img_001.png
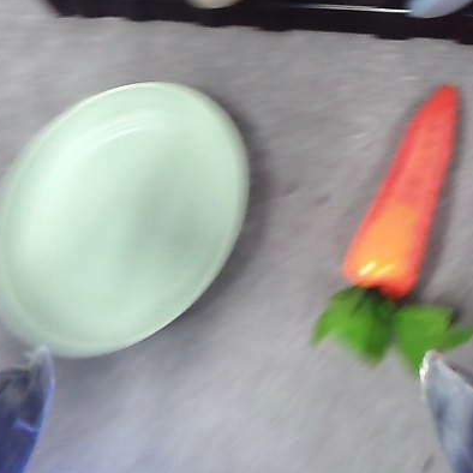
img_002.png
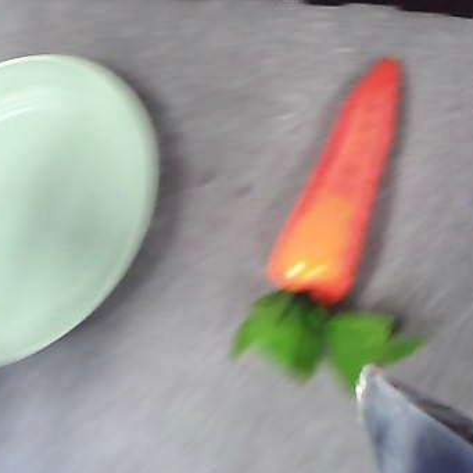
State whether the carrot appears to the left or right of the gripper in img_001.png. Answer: right
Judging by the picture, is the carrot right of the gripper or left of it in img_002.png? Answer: right
